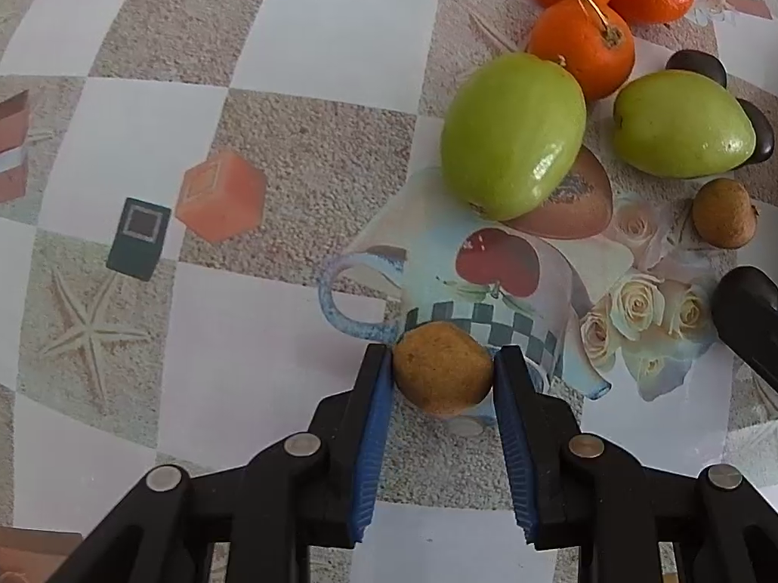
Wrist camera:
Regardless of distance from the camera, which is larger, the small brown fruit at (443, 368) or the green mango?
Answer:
The green mango.
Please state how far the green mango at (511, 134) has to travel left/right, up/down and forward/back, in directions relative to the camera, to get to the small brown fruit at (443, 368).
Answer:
1.7 cm to the left, then 5.8 cm down, then 0.3 cm back.
